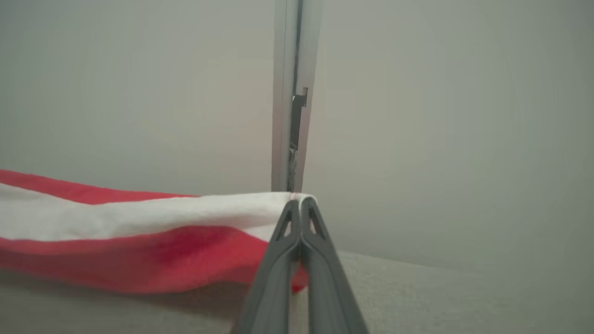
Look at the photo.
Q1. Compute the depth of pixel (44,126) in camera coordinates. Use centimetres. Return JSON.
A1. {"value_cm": 57.6}

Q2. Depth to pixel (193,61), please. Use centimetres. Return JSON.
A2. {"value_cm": 43.1}

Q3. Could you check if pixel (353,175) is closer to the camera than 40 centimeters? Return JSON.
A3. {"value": false}

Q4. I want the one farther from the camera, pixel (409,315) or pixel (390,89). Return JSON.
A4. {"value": "pixel (390,89)"}

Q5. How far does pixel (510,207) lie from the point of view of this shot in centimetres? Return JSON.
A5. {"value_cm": 42.8}

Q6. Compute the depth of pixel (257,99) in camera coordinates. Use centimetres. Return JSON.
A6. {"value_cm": 44.0}

